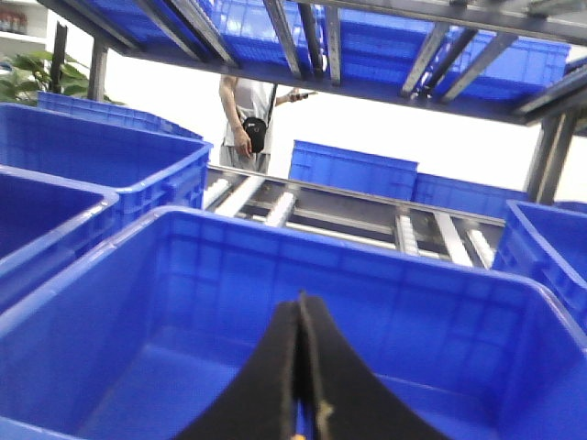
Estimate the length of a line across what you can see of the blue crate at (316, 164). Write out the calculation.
Real span ≈ 42.6 cm
Edges: (291, 159), (414, 182)
Span in pixels = √((414 − 291)² + (182 − 159)²) = 125 px
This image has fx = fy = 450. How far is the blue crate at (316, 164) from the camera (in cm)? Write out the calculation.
Distance from the camera = focal length × real span / span in pixels = 450 × 42.6 / 125 = 153.4 cm
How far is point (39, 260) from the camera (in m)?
0.39
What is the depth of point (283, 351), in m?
0.09
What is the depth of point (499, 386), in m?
0.50
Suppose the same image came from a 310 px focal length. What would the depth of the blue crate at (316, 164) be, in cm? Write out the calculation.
Distance from the camera = focal length × real span / span in pixels = 310 × 42.6 / 125 = 105.6 cm
